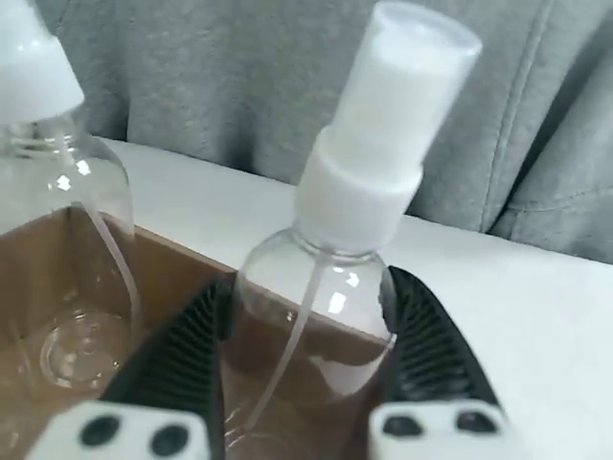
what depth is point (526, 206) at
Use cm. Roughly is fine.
approximately 31 cm
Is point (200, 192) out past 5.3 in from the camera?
yes
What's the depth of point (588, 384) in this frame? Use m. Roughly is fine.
approximately 0.23 m
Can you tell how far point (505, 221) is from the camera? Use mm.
approximately 319 mm
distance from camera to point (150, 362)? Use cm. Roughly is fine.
approximately 9 cm
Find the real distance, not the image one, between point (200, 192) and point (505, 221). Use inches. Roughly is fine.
approximately 9 in
